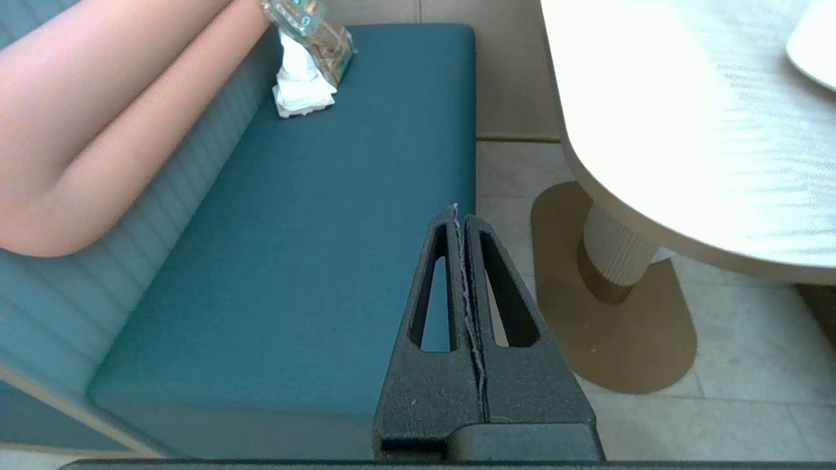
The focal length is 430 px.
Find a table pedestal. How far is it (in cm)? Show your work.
Position in the image: (614, 262)
Edge pixels: (582, 239), (639, 280)
Size in pixels = √((639 - 582)² + (280 - 239)²) = 70 px
Physical size ≈ 17.4 cm
Distance from the camera = focal length × physical size / size in pixels = 430 × 17.4 / 70 = 106.9 cm
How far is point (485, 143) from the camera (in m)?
1.704
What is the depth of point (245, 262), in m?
0.713
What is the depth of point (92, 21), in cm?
55.0
